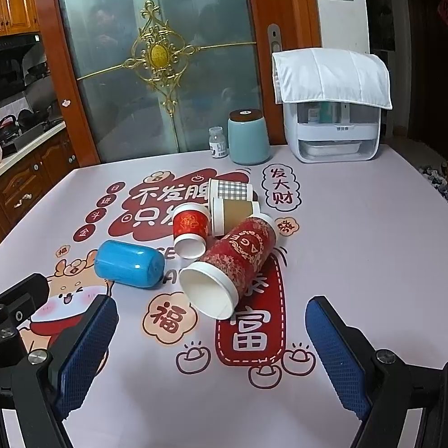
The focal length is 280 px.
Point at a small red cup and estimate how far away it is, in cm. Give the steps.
Pixel: (189, 217)
Edges: (173, 231), (208, 231)
Size in the image = 208 - 173 = 35 px
Actual size ~ 6.1 cm
Depth = focal length * actual size / size in the image = 280 * 6.1 / 35 = 48.8 cm
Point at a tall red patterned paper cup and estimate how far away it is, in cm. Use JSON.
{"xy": [222, 268], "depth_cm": 34.4}
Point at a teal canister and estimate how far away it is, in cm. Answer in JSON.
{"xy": [247, 125], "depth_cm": 67.7}
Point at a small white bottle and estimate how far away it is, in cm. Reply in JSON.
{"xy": [217, 141], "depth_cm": 78.9}
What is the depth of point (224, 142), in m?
0.796
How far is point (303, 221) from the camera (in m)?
0.519
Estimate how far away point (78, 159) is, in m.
0.962
